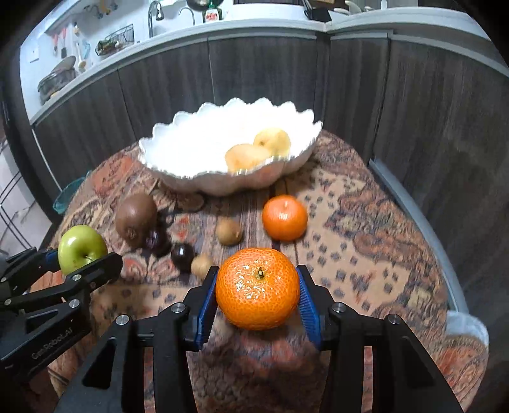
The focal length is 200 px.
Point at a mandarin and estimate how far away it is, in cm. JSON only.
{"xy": [258, 287], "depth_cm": 8.8}
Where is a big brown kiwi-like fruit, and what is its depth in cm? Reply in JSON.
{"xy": [135, 216], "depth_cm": 18.0}
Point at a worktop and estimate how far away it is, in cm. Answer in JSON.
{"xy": [366, 228], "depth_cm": 20.0}
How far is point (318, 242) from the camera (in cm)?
19.4
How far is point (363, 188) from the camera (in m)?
0.251
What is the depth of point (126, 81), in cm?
52.3
